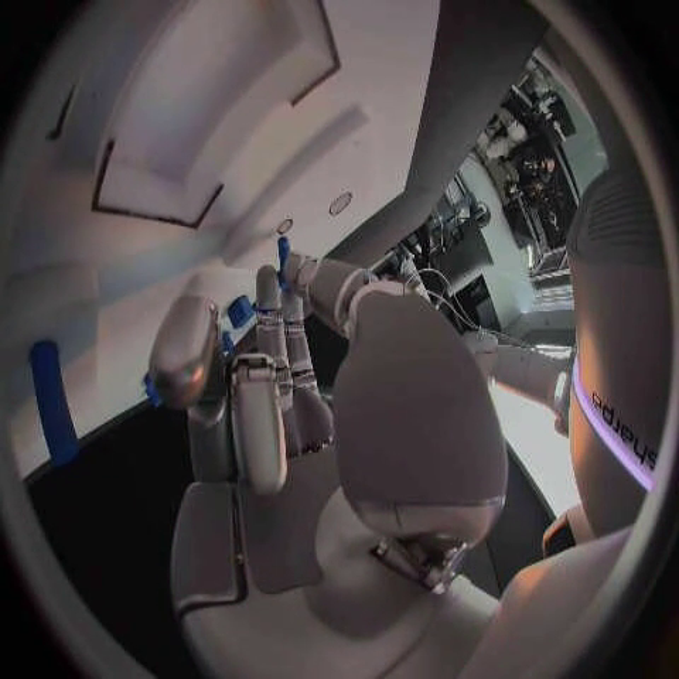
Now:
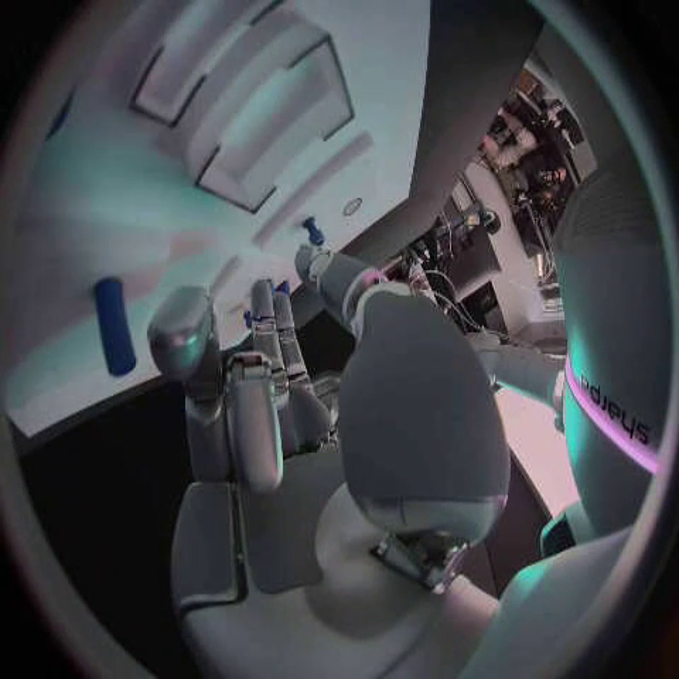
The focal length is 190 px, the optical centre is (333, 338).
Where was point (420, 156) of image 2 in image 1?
[420, 143]
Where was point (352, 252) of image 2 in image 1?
[341, 255]
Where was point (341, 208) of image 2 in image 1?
[327, 206]
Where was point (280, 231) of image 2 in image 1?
[250, 239]
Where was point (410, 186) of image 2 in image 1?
[407, 178]
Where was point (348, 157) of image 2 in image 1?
[334, 139]
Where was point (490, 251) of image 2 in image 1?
[481, 243]
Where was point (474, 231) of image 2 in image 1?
[465, 224]
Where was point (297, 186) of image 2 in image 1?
[266, 179]
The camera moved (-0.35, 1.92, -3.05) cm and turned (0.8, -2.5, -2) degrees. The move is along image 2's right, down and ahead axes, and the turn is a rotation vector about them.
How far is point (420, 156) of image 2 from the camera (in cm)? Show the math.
In image 1: (420, 143)
Lens distortion: too large to triangulate
Depth by eye ≈ 15.9 cm
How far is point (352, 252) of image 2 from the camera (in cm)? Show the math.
In image 1: (341, 255)
Lens distortion: too large to triangulate
Depth by eye ≈ 33.0 cm
